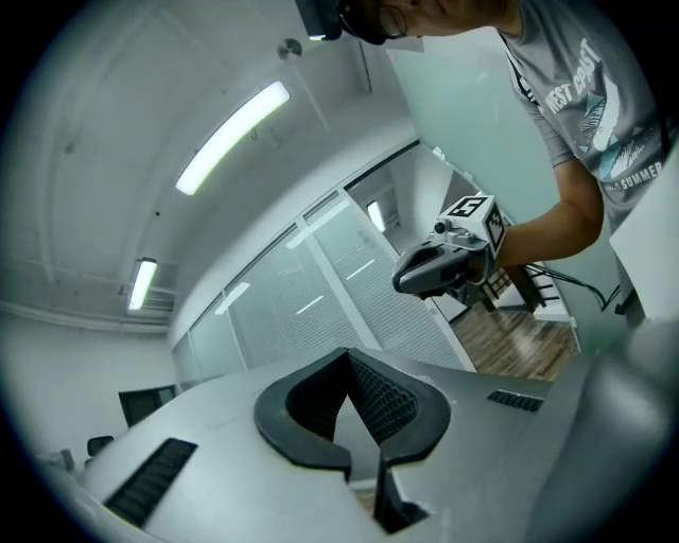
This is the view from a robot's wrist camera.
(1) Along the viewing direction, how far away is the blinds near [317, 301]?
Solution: approximately 131.1cm
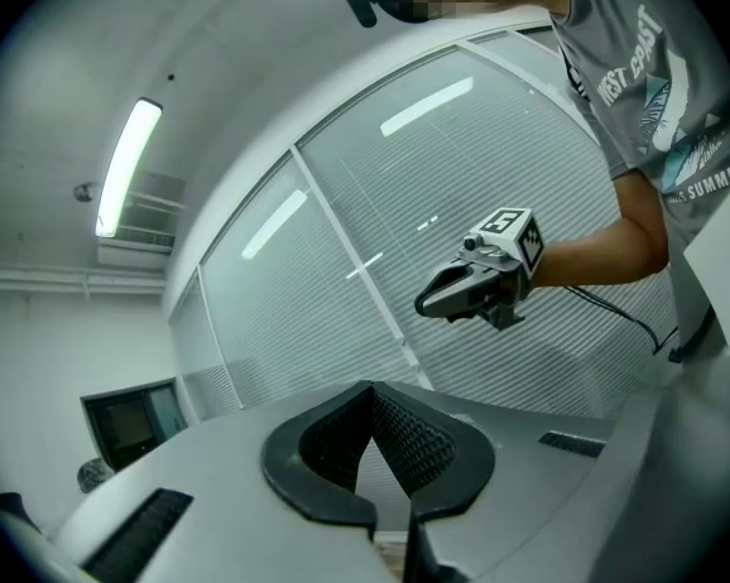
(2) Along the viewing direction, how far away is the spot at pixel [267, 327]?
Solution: approximately 101.8cm
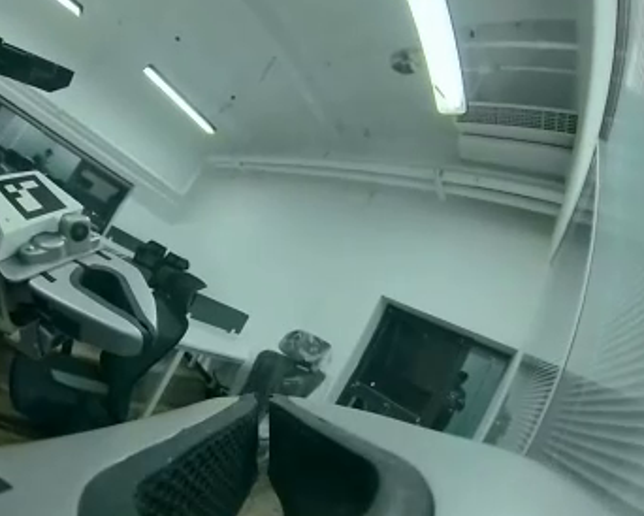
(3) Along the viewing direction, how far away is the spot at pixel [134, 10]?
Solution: approximately 244.3cm
